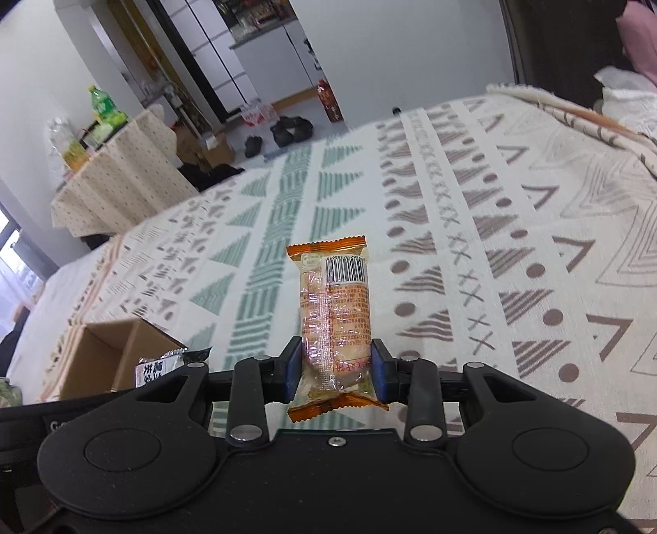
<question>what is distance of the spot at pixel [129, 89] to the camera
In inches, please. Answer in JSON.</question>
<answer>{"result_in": 50}</answer>
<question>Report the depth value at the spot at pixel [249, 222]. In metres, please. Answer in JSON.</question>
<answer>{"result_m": 0.45}</answer>
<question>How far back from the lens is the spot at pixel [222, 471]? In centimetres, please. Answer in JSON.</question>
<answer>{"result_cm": 4}</answer>
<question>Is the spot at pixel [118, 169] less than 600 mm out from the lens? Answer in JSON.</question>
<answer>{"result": false}</answer>
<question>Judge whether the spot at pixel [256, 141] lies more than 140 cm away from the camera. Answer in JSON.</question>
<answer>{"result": true}</answer>
